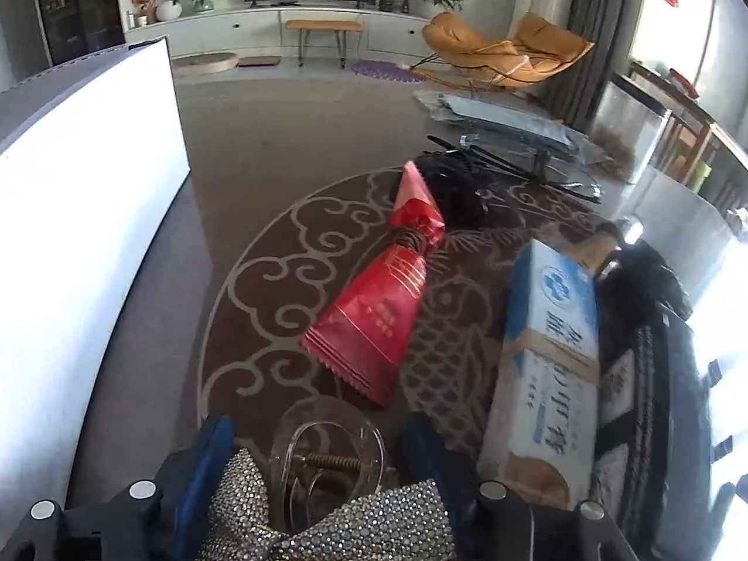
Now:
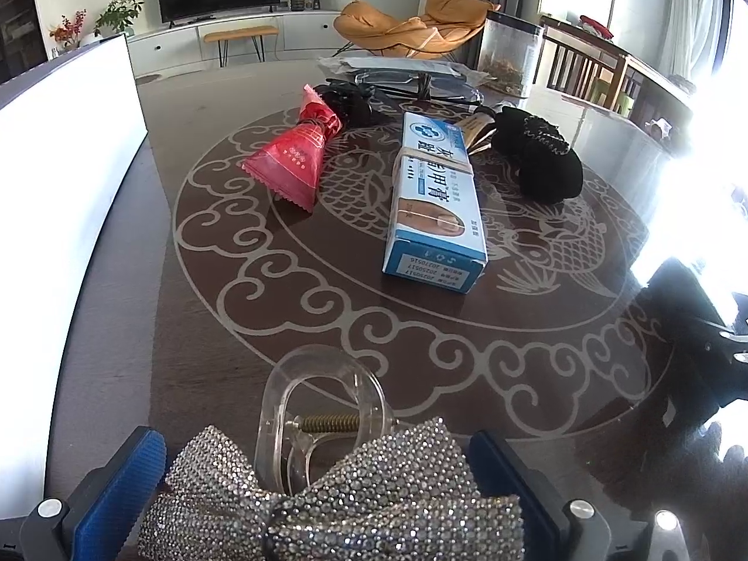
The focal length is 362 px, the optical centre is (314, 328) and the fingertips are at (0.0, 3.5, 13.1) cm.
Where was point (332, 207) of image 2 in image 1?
[416, 399]
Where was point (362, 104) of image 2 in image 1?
[473, 198]
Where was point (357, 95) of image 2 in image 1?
[469, 183]
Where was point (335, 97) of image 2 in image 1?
[442, 183]
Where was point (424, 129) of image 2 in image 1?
[555, 282]
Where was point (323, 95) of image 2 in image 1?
[428, 181]
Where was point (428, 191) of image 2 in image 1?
[546, 434]
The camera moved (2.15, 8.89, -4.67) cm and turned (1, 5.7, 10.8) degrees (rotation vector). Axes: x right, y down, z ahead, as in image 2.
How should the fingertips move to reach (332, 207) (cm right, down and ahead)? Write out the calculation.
In image 1: (416, 399)
Lens distortion: small
Corrected for the turn = (416, 399) rotated by (-1, -5.7, -10.8) degrees = (390, 387)
Disparity in y = 387 - 207 = 180 px
Pixels from centre = 387 - 328 = 59 px
Depth = (focal length * move down - pixels from centre * move ahead) / disparity = (362 * 8.89 - 59 * (-4.67)) / 180 = (3218.18 - (-275.53)) / 180 = 3493.71 / 180 = 19.4 cm
Right of the camera ≈ 1.0 cm
Down from the camera ≈ -6.7 cm
Offset = (right, down, depth) - fingertips = (1.0, -6.7, 19.4) - (0.0, 3.5, 13.1) = (1.0, -10.2, 6.3) cm
Is that point where the fingertips would close? no
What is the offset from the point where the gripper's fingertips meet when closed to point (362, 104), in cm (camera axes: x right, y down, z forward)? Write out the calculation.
In image 1: (473, 198)
Lens distortion: too large to triangulate
Depth ≈ 23.6 cm
Right of the camera ≈ 3.6 cm
Down from the camera ≈ -17.1 cm
Offset = (right, down, depth) - fingertips = (3.6, -17.1, 23.6) - (0.0, 3.5, 13.1) = (3.6, -20.6, 10.5) cm
Is that point where the fingertips would close? no
